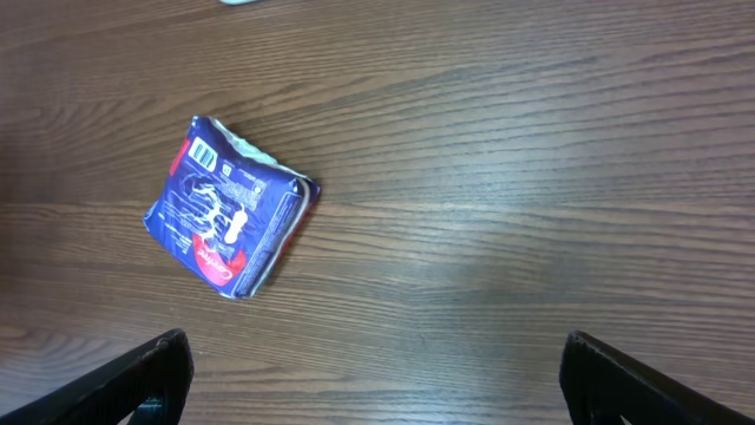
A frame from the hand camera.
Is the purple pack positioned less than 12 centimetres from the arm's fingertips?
no

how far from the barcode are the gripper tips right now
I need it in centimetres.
30.3 centimetres

